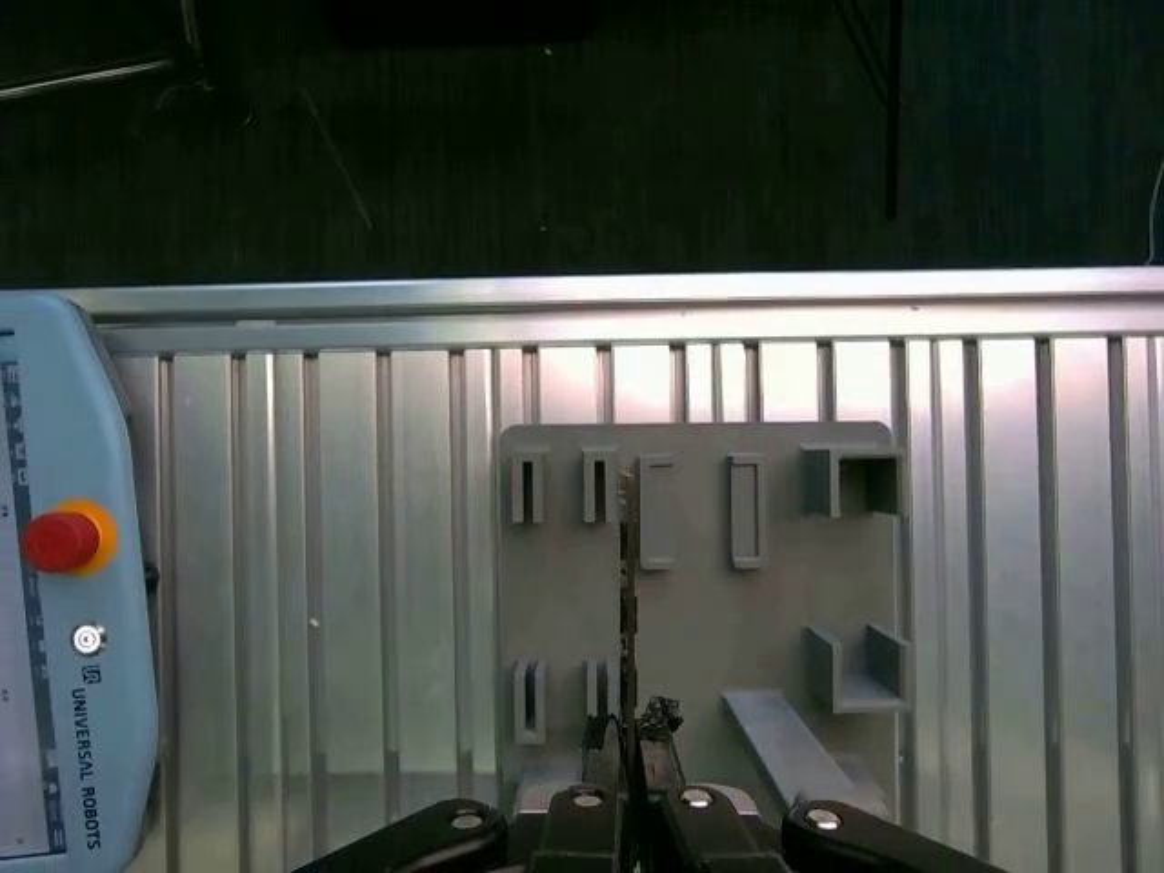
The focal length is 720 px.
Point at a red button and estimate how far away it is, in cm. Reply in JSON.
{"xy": [62, 541], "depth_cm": 32.9}
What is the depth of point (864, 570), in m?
0.377
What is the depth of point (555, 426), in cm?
37.8
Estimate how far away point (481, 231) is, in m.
1.179
